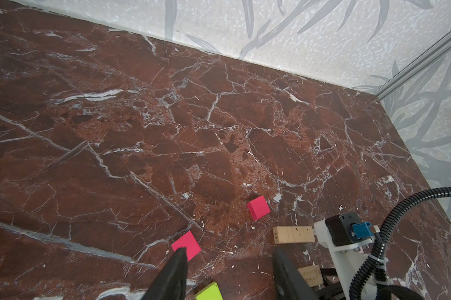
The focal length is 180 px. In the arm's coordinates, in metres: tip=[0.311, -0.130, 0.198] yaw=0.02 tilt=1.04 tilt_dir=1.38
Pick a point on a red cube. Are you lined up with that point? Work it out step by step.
Red cube: at (186, 242)
Going straight down, the gripper lands at: (183, 267)
Gap right in the image ≈ -0.002 m
Gap up in the image ≈ 0.027 m
Image right, in the arm's axes = (cos(yaw), sin(yaw)) = (cos(0.02), sin(0.02)) = (1.000, 0.020)
Image up, in the arm's axes = (-sin(yaw), cos(yaw)) = (-0.020, 1.000)
Move = gap right × image right + gap up × image up = -0.002 × (1.000, 0.020) + 0.027 × (-0.020, 1.000) = (-0.003, 0.027) m
Goal = tip + move = (0.311, -0.130) + (-0.003, 0.027) = (0.308, -0.103) m
Distance to move = √((-0.003)² + 0.027²) = 0.027 m
Lined up (within 0.02 m)? 0.027 ≥ 0.02, so no
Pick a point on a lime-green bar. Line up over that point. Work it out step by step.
Lime-green bar: at (209, 298)
Going straight down, the gripper lands at: (183, 267)
Gap right in the image ≈ 0.035 m
Gap up in the image ≈ -0.034 m
Image right, in the arm's axes = (cos(yaw), sin(yaw)) = (cos(0.02), sin(0.02)) = (1.000, 0.020)
Image up, in the arm's axes = (-sin(yaw), cos(yaw)) = (-0.020, 1.000)
Move = gap right × image right + gap up × image up = 0.035 × (1.000, 0.020) + (-0.034) × (-0.020, 1.000) = (0.036, -0.033) m
Goal = tip + move = (0.311, -0.130) + (0.036, -0.033) = (0.347, -0.163) m
Distance to move = √(0.036² + (-0.033)²) = 0.049 m
Lined up to begin with (within 0.02 m)? 0.049 ≥ 0.02, so no
